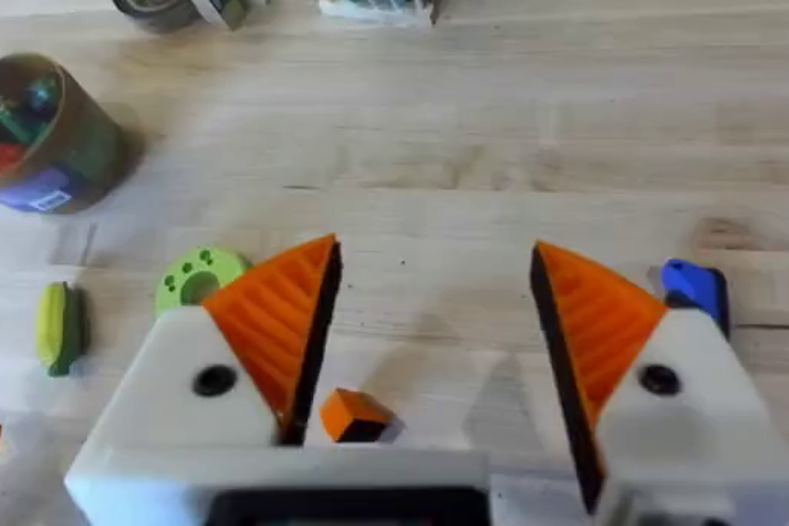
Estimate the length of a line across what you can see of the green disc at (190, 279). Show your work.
Actual size ≈ 8.7 cm
Edge pixels: (154, 305), (231, 252)
Apparent size = √((231 − 154)² + (305 − 252)²) = 93 px
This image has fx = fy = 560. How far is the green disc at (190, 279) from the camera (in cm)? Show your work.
Depth = focal length × actual size ÷ apparent size = 560 × 8.7 ÷ 93 = 52.4 cm
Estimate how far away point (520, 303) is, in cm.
44.5
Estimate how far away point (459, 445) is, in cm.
41.7
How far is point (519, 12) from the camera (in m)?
0.547
